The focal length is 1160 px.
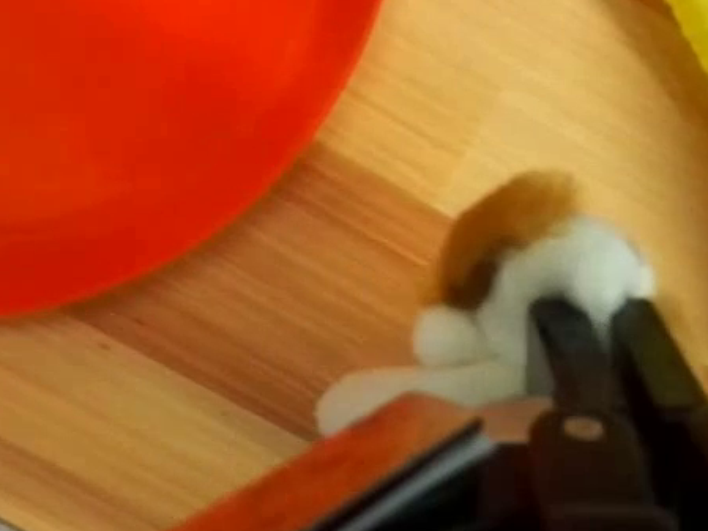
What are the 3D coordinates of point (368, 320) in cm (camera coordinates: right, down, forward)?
(0.4, 1.3, 27.4)

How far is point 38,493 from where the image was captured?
282mm

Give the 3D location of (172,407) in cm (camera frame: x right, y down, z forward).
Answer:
(-4.3, 3.4, 27.8)

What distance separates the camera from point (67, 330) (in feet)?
0.897

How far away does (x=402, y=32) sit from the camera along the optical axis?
26.0 cm

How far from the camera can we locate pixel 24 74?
253 mm

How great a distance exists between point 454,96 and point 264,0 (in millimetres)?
49

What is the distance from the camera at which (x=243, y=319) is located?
0.274m

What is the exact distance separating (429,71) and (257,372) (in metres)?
0.082

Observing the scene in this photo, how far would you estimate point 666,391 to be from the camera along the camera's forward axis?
13.7 cm

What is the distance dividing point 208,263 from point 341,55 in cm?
6.1

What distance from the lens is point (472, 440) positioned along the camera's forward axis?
11.9cm

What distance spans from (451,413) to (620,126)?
0.156 m

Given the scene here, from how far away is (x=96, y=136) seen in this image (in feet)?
0.837

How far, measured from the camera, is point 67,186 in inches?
10.14

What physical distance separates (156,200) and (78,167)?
1.9 cm

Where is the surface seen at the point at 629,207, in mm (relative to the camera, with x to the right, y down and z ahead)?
(65, -14, 268)
